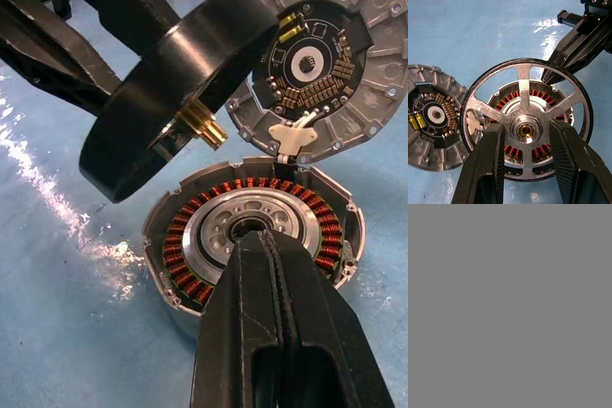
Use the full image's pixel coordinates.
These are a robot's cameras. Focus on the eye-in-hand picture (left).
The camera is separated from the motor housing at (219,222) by 16cm.
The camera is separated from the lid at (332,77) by 16cm.
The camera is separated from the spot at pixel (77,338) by 17cm.
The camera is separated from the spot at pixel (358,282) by 15cm.
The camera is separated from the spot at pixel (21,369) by 16cm.
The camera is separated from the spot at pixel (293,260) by 8cm.
